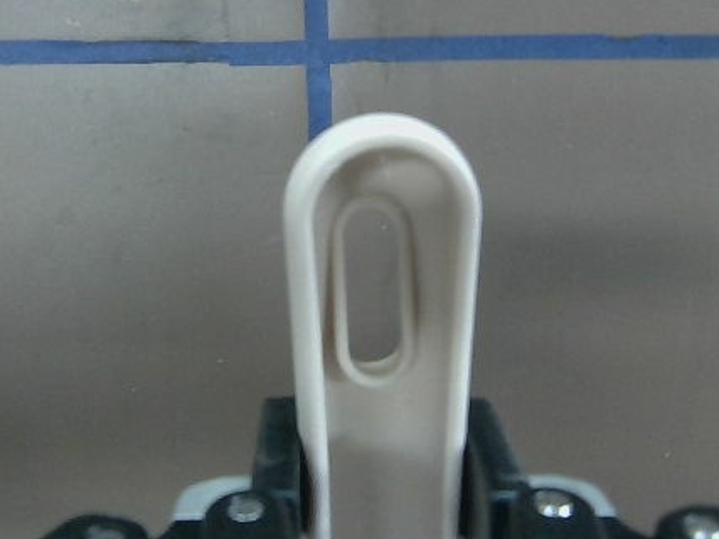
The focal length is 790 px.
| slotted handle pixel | 381,278 |
